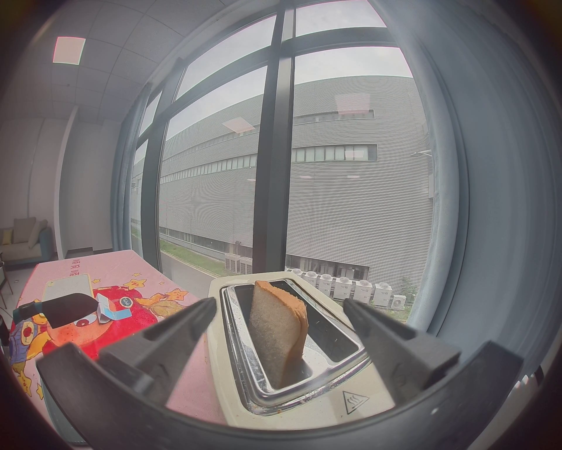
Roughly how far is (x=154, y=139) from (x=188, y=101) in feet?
1.823

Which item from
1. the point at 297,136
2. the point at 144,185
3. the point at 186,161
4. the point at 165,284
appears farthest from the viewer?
the point at 144,185

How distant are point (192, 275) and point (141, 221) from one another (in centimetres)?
86.1

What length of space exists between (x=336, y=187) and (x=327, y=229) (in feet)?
0.546

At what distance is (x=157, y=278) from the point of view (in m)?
0.436

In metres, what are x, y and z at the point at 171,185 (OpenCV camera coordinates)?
(-0.934, -0.343, 1.131)

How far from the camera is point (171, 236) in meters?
1.160

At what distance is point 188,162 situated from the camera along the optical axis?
1002mm

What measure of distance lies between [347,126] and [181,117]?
1458mm

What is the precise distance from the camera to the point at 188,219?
101.5 cm

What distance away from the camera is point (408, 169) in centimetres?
42.4

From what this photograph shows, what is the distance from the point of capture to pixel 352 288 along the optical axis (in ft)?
1.755

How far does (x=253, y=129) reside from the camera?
729 millimetres

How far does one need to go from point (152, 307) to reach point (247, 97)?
1086 mm

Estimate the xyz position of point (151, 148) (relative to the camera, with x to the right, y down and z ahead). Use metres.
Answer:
(-1.315, -0.775, 1.173)

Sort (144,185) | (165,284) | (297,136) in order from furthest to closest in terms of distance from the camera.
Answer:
(144,185)
(297,136)
(165,284)

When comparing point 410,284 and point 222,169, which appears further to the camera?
point 222,169

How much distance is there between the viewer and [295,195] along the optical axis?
0.622 metres

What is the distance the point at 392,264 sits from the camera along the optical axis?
0.465m

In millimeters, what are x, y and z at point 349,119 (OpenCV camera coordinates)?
(282, -421, 506)

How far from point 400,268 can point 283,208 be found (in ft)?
1.684

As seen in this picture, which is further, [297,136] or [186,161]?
[186,161]

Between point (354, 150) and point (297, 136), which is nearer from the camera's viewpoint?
point (354, 150)
